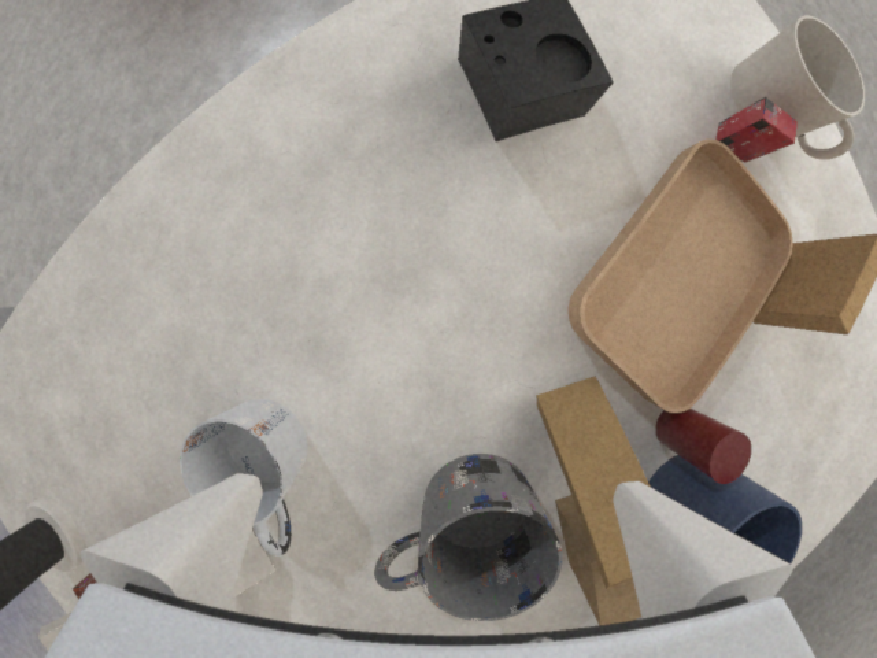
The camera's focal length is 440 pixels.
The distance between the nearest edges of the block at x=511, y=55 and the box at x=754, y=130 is 4.9 in.
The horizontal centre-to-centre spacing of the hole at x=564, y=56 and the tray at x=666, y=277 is 7.2 in.
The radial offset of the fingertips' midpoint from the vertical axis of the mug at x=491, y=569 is 4.6 in.
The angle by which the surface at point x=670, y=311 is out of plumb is 90 deg.
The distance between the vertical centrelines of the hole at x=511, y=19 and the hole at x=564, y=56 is 1.7 in.
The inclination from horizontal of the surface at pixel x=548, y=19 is 0 deg.
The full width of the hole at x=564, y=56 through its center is 1.5 in.
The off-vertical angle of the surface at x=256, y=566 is 46 deg.
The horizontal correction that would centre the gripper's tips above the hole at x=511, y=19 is 9.6 in.
